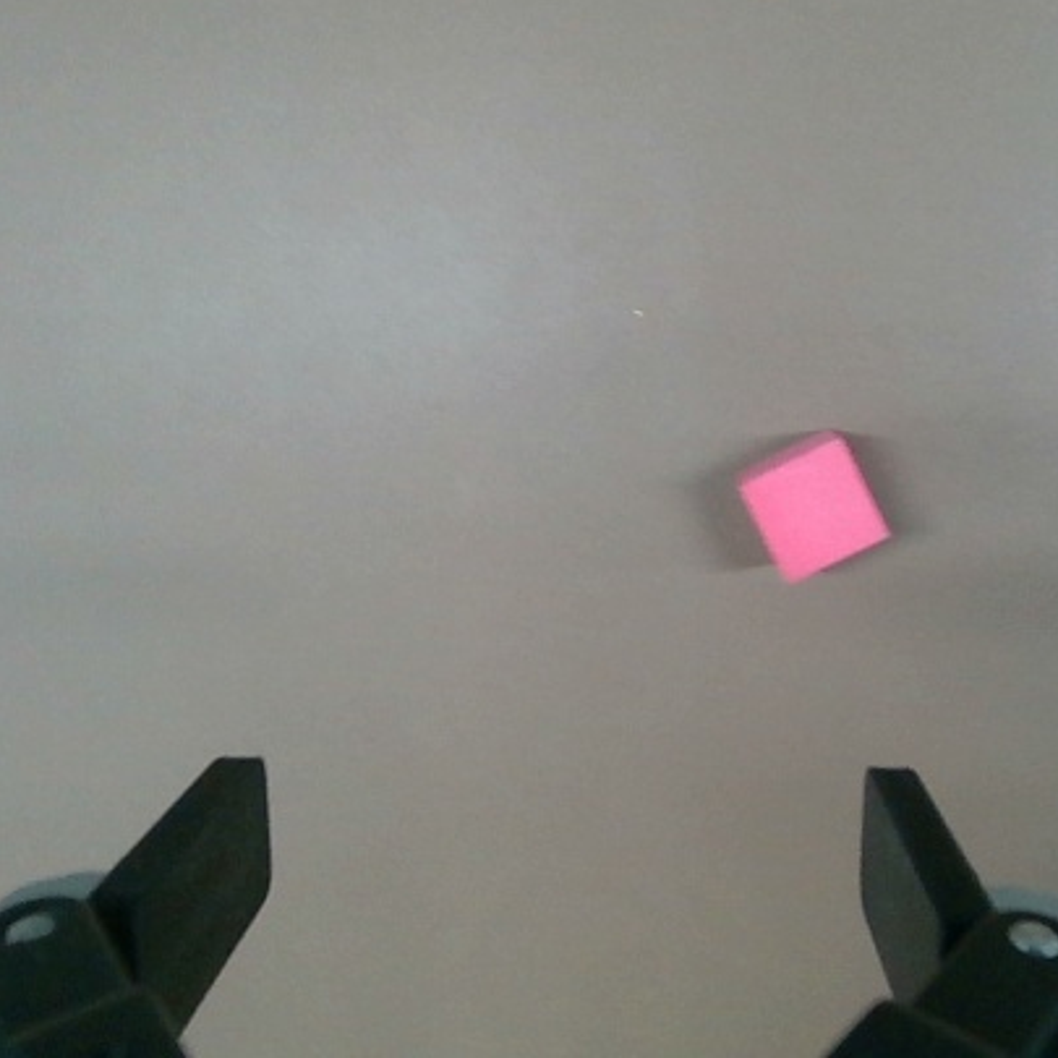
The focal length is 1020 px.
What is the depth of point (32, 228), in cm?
62.9
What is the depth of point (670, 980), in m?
0.627
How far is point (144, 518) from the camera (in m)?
0.637
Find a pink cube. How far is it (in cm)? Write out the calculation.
Location: (811, 502)
Edge pixels: (783, 449), (838, 559)
Size in the image = sqrt((838 - 783)^2 + (559 - 449)^2) = 123 px
True size: about 6.5 cm
Depth = focal length * true size / size in the image = 1020 * 6.5 / 123 = 53.9 cm
